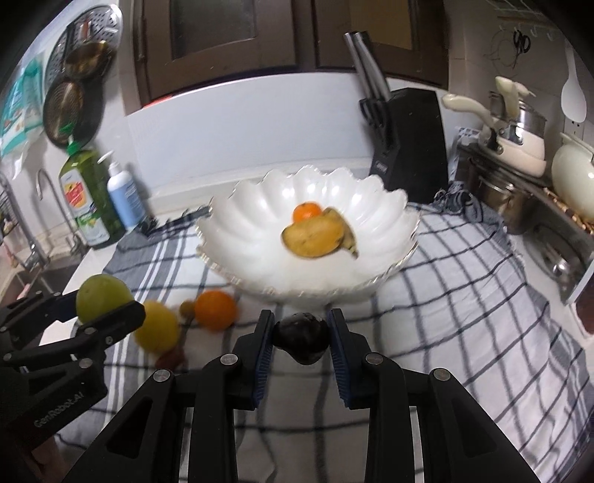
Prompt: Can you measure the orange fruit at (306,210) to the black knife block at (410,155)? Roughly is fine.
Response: 21 cm.

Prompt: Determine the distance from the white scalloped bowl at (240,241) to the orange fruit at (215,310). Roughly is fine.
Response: 13 cm.

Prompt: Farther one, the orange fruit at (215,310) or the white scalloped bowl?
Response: The white scalloped bowl.

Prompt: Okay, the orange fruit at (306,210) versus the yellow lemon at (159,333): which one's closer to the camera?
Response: The yellow lemon.

